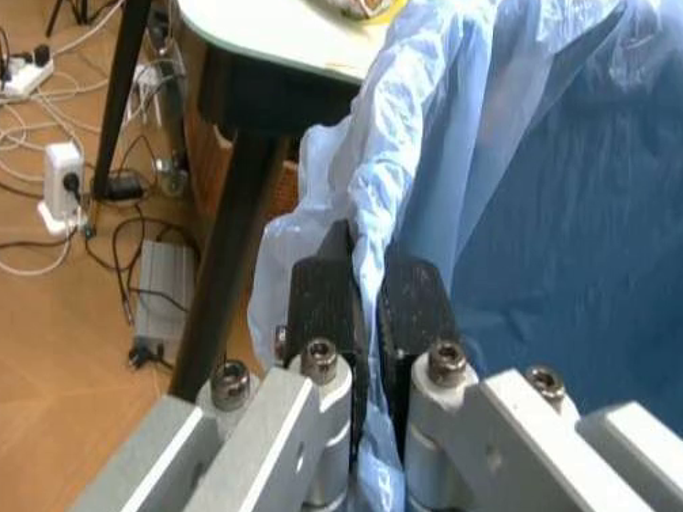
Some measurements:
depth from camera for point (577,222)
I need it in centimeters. 20.3 centimeters from the camera.
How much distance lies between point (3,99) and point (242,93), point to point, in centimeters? approx 143.5 centimeters
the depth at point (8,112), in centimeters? I'd say 127.0 centimeters.
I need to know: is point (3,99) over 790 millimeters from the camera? Yes
